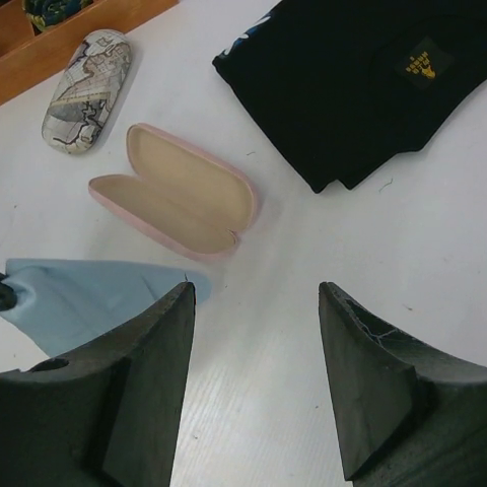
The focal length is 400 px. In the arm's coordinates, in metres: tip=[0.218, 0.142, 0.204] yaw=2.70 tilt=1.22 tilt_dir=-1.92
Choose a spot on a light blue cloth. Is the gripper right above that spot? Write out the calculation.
Light blue cloth: at (73, 301)
Spot straight below the gripper: (315, 337)
Offset right in the picture ≈ -0.119 m
Offset up in the picture ≈ 0.009 m
Picture right, in the arm's axes = (cos(yaw), sin(yaw)) = (cos(2.70), sin(2.70)) = (-0.904, 0.427)
Picture up, in the arm's axes = (-sin(yaw), cos(yaw)) = (-0.427, -0.904)
Move = offset right × picture right + offset up × picture up = -0.119 × (-0.904, 0.427) + 0.009 × (-0.427, -0.904) = (0.104, -0.059) m
Target = tip + move = (0.218, 0.142) + (0.104, -0.059) = (0.322, 0.083) m
Distance to move = √(0.104² + (-0.059)²) = 0.120 m
Lined up (within 0.02 m)? 0.120 ≥ 0.02, so no
